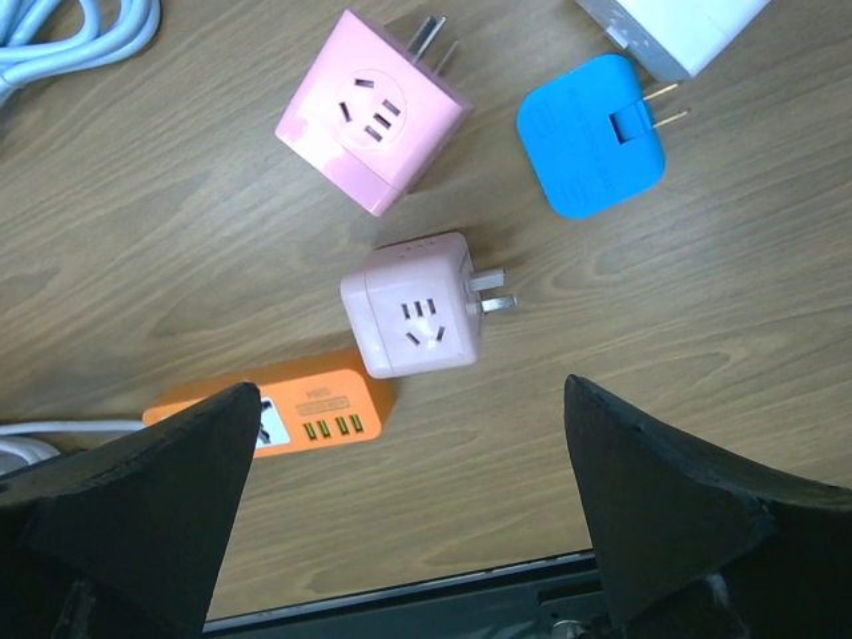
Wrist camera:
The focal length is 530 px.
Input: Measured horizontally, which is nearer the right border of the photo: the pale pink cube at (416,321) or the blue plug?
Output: the blue plug
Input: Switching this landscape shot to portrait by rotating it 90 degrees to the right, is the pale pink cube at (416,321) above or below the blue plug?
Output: above
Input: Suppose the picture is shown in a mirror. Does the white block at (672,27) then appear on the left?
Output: yes
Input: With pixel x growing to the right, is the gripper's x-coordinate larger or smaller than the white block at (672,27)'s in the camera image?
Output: smaller
